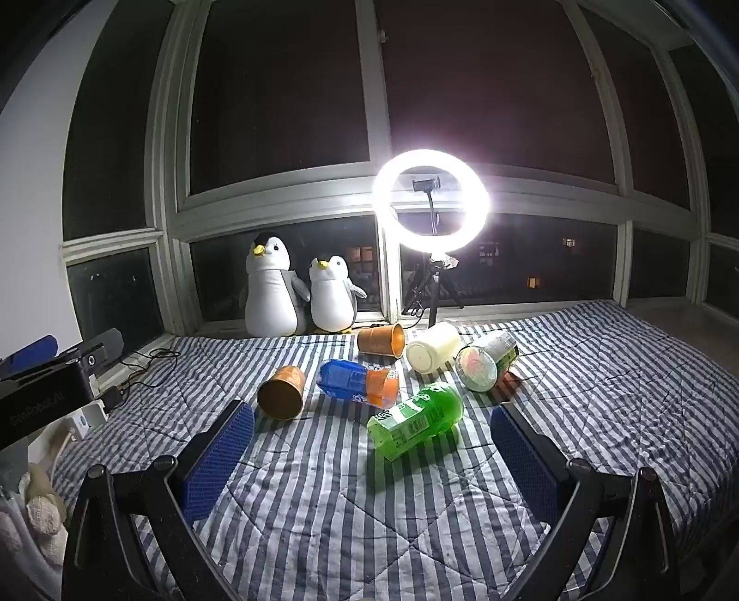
the surface at 230,324 distance from lens ... 0.904 meters
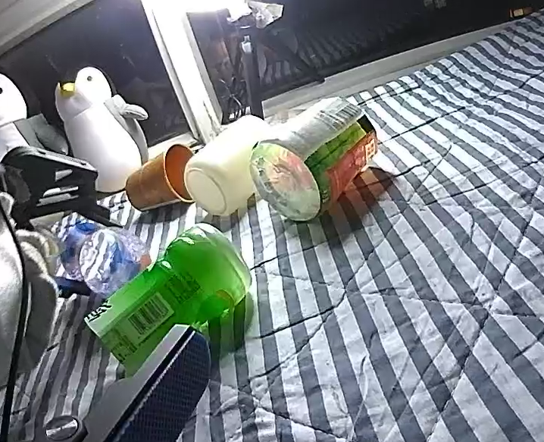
the surface at 505,118 distance from lens ... 0.443 meters
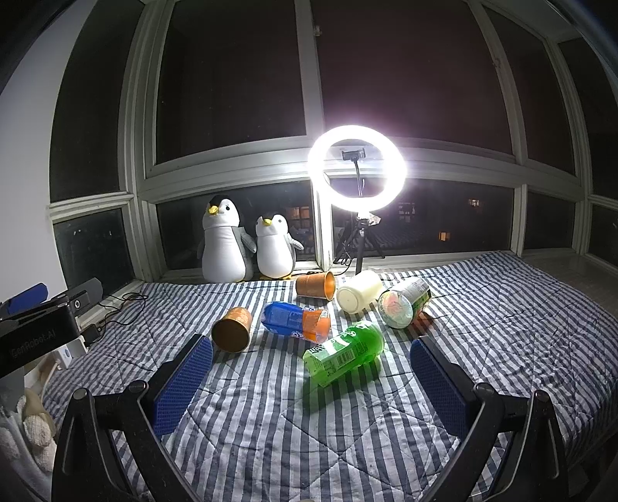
the surface at 258,262 distance from lens ... 0.781 meters
